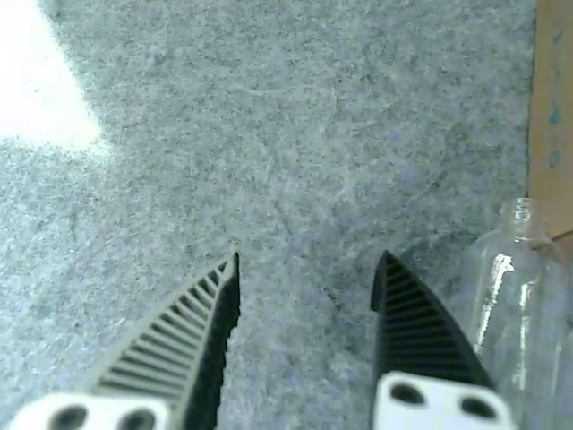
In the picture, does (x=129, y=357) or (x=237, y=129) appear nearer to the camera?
(x=129, y=357)

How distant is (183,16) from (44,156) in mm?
113

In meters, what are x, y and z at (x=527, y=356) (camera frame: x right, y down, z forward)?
(0.107, 0.060, 0.179)

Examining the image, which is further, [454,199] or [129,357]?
[454,199]

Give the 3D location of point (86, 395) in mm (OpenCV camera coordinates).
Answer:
(-38, 33, 77)

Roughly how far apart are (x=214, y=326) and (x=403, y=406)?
1.94 inches

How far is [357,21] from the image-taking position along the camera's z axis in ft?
0.758

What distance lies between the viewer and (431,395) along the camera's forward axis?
7.4cm

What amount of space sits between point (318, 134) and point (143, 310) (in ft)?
0.412

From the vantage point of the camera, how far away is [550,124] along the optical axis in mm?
194

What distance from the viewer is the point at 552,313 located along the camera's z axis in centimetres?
18.3

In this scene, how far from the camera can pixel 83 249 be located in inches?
8.21

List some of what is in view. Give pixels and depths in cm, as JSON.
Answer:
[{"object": "counter", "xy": [269, 134], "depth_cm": 21.6}]

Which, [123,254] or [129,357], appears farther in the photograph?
[123,254]

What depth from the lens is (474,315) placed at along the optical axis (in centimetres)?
18.5

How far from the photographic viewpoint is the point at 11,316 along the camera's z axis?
0.203 meters

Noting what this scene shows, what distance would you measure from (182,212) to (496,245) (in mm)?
155

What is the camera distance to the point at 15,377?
19.6 centimetres
